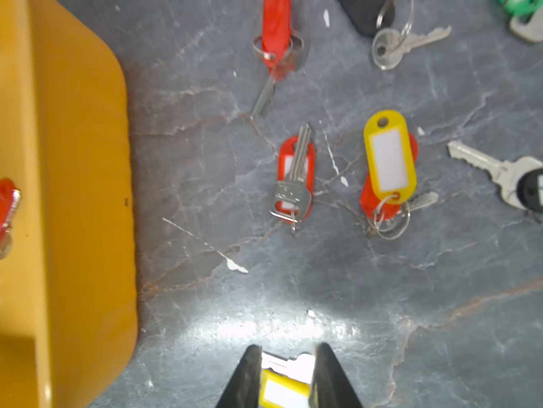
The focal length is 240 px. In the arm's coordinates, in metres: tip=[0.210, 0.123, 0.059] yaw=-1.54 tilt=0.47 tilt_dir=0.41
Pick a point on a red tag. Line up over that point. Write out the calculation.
Red tag: pixel (287, 147)
Spot straight below the gripper: (306, 297)
Offset right in the image ≈ -0.012 m
Offset up in the image ≈ 0.086 m
Image right, in the arm's axes = (cos(yaw), sin(yaw)) = (cos(-1.54), sin(-1.54)) = (0.031, -1.000)
Image up, in the arm's axes = (-sin(yaw), cos(yaw)) = (1.000, 0.031)
Move = offset right × image right + offset up × image up = -0.012 × (0.031, -1.000) + 0.086 × (1.000, 0.031) = (0.086, 0.015) m
Target = tip + move = (0.210, 0.123) + (0.086, 0.015) = (0.296, 0.138) m
Length of the move = √(0.086² + 0.015²) = 0.087 m
Already lined up (within 0.02 m)? 0.087 ≥ 0.02, so no
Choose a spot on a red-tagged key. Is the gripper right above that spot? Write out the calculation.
Red-tagged key: pixel (6, 196)
Spot straight below the gripper: (306, 297)
Offset right in the image ≈ -0.224 m
Offset up in the image ≈ 0.058 m
Image right, in the arm's axes = (cos(yaw), sin(yaw)) = (cos(-1.54), sin(-1.54)) = (0.031, -1.000)
Image up, in the arm's axes = (-sin(yaw), cos(yaw)) = (1.000, 0.031)
Move = offset right × image right + offset up × image up = -0.224 × (0.031, -1.000) + 0.058 × (1.000, 0.031) = (0.051, 0.226) m
Target = tip + move = (0.210, 0.123) + (0.051, 0.226) = (0.261, 0.349) m
Length of the move = √(0.051² + 0.226²) = 0.232 m
Lined up (within 0.02 m)? 0.232 ≥ 0.02, so no
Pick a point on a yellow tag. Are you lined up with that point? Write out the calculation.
Yellow tag: pixel (386, 135)
Spot straight below the gripper: (306, 297)
Offset right in the image ≈ 0.044 m
Offset up in the image ≈ 0.089 m
Image right, in the arm's axes = (cos(yaw), sin(yaw)) = (cos(-1.54), sin(-1.54)) = (0.031, -1.000)
Image up, in the arm's axes = (-sin(yaw), cos(yaw)) = (1.000, 0.031)
Move = offset right × image right + offset up × image up = 0.044 × (0.031, -1.000) + 0.089 × (1.000, 0.031) = (0.090, -0.041) m
Target = tip + move = (0.210, 0.123) + (0.090, -0.041) = (0.300, 0.082) m
Length of the move = √(0.090² + (-0.041)²) = 0.099 m
Lined up (within 0.02 m)? 0.099 ≥ 0.02, so no
